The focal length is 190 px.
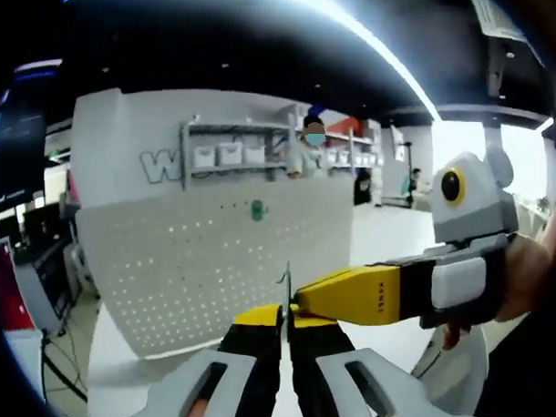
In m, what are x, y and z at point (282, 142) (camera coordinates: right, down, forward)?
(0.066, -1.111, 3.138)

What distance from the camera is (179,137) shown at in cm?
238.9

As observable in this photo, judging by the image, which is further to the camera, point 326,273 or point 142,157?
point 142,157

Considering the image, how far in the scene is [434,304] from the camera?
0.06 meters

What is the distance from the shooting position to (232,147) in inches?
87.02

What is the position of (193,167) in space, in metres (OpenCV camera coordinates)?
(-0.960, -0.475, 2.033)

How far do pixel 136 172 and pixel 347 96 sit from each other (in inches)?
156.06

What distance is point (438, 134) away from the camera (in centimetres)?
367.5

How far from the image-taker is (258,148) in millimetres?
2420

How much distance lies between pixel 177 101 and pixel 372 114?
428.9 cm

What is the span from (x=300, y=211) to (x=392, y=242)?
0.78m

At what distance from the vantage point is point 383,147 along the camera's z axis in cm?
463.0

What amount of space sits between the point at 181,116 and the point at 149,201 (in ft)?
8.93

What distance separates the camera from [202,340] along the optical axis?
36.4 cm

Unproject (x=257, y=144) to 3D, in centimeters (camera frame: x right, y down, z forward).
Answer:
(-33.5, -104.3, 302.5)

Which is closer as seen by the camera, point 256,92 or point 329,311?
point 329,311

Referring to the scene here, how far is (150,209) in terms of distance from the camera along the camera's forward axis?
0.28 meters

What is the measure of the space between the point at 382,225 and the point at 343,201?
90.4 centimetres

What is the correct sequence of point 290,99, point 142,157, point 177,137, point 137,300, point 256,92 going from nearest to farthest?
point 137,300
point 142,157
point 177,137
point 256,92
point 290,99

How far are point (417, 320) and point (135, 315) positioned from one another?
698mm

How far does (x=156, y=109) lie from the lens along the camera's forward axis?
6.920 ft

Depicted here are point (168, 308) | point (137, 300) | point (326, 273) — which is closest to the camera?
point (137, 300)

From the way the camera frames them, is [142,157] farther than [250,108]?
No
